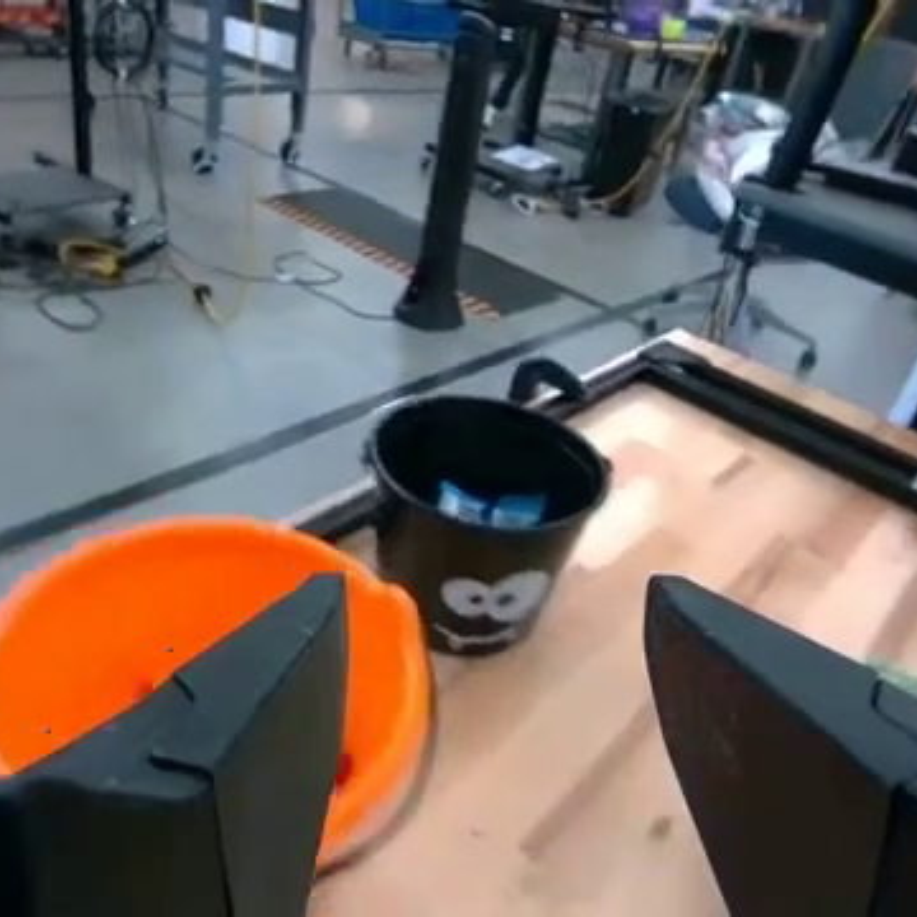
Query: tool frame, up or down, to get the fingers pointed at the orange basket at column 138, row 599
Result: down
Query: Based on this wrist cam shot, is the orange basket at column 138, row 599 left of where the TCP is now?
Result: yes
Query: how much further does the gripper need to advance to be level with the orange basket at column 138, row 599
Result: 23.0 cm
